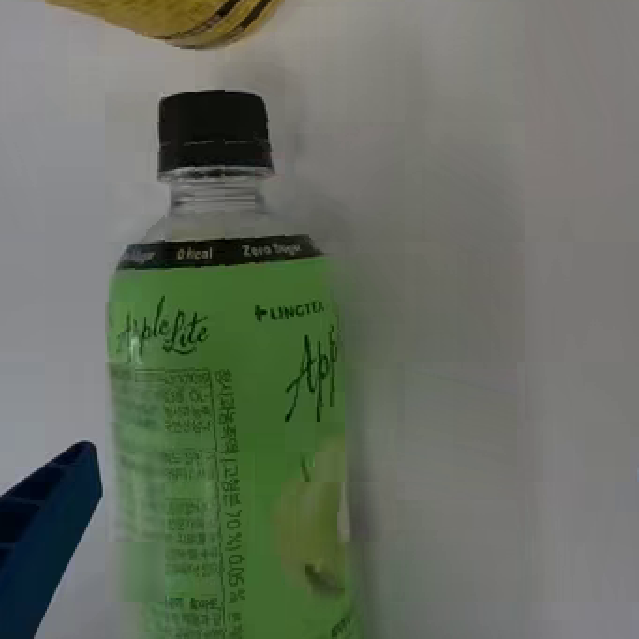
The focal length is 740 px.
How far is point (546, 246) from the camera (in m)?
0.208
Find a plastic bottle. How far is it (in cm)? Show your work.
Location: (238, 505)
Endpoints: (117, 476), (346, 461)
Span in the image = √((346 - 117)² + (476 - 461)²) = 229 px
Real span ≈ 6.0 cm
Distance from the camera = focal length · real span / span in the image = 740 · 6.0 / 229 = 19.4 cm
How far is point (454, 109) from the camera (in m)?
0.216
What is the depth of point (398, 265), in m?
0.224
